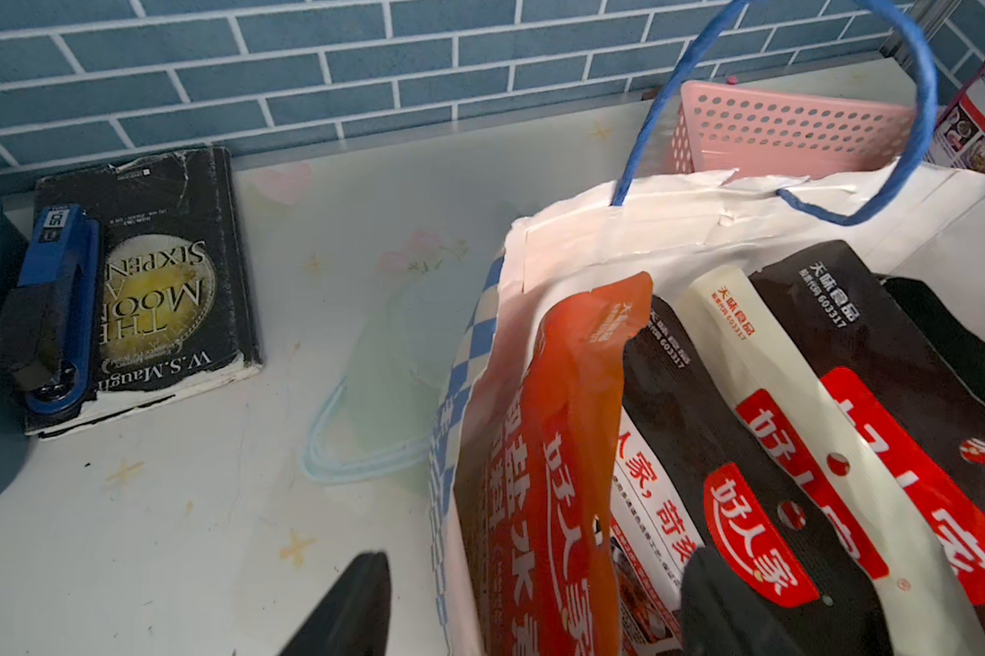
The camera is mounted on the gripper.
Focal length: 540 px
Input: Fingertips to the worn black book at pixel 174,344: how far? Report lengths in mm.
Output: 419 millimetres
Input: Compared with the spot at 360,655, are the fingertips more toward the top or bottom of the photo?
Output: Top
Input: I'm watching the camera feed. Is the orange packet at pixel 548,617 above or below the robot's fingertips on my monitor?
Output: Below
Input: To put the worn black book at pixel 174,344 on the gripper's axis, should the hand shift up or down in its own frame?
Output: Down
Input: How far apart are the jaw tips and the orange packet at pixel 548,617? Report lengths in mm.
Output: 113 millimetres
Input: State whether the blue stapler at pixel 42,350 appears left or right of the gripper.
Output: Left
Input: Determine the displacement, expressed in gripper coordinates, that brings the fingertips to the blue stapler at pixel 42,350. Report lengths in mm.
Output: Left 320 millimetres, down 121 millimetres, forward 223 millimetres
